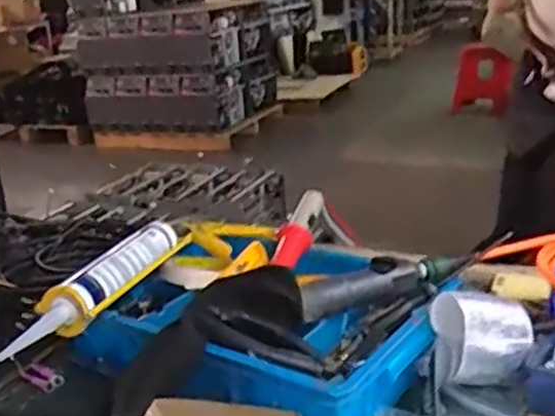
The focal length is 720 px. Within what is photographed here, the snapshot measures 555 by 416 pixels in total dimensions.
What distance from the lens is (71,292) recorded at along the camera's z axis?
0.70 m

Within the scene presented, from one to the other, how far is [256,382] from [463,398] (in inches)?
7.89

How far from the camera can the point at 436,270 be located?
0.80 m

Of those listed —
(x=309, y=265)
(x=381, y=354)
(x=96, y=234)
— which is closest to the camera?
(x=381, y=354)

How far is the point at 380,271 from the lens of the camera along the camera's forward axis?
78.8cm

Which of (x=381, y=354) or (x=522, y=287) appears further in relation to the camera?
(x=522, y=287)

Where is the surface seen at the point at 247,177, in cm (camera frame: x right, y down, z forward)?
(-12.5, -12.2, 289.0)

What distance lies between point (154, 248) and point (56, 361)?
17.9 cm

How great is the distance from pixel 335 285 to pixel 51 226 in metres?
0.66

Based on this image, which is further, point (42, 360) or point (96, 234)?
point (96, 234)

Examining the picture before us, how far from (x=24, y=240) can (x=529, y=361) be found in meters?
0.81

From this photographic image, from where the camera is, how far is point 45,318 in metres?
0.68

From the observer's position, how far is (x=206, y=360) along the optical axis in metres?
0.68

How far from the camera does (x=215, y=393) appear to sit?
67.0 centimetres

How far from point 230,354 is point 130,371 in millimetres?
104

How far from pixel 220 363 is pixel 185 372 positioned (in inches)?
1.60

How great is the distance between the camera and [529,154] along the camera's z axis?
1.22 meters

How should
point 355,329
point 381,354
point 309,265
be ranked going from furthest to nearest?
1. point 309,265
2. point 355,329
3. point 381,354

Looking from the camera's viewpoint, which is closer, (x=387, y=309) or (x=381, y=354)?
(x=381, y=354)

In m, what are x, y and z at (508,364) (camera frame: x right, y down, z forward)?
(0.222, 0.152, 0.724)

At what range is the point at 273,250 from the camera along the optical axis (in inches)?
35.44

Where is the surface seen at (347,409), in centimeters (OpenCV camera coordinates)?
(6.0, 17.5, 63.3)

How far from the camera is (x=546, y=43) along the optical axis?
113.3 cm
